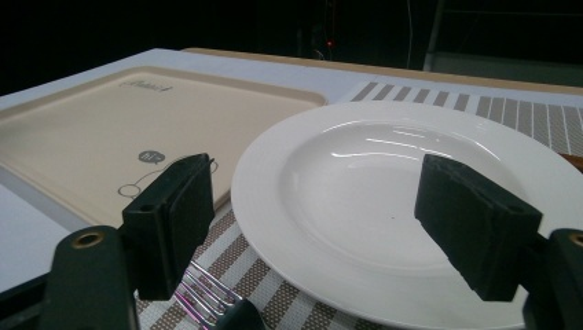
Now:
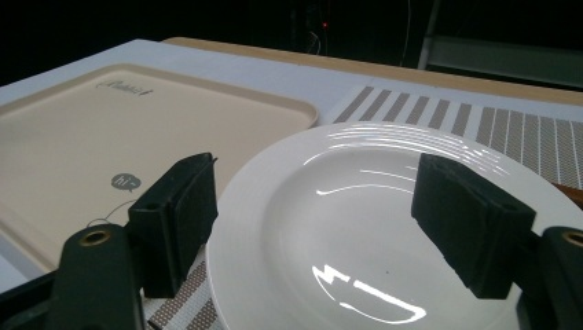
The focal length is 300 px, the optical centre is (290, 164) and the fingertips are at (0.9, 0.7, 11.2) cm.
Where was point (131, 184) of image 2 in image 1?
[156, 158]
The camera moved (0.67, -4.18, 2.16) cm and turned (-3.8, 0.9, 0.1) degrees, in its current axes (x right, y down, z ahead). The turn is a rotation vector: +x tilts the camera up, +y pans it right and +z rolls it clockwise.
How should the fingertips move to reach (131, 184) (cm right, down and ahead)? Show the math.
Same point in image 1: (156, 158)
Lens distortion: small
Corrected for the turn = (156, 158) rotated by (3.8, -0.9, -0.1) degrees = (150, 138)
Parallax in y = 138 - 184 = -46 px
Pixels from centre = 138 - 164 = -26 px
Depth = (focal length · move down - pixels from centre · move ahead) / parallax = (300 · (-4.18) - (-26) · 2.16) / (-46) = (-1254 - (-56.16)) / (-46) = -1197.84 / (-46) = 26.0 cm
Right of the camera ≈ -14.0 cm
Down from the camera ≈ 1.8 cm
From the fingertips = (right, down, depth) - fingertips = (-14.0, 1.8, 26.0) - (0.9, 0.7, 11.2) = (-14.9, 1.1, 14.8) cm
Is that point where the fingertips would close? no
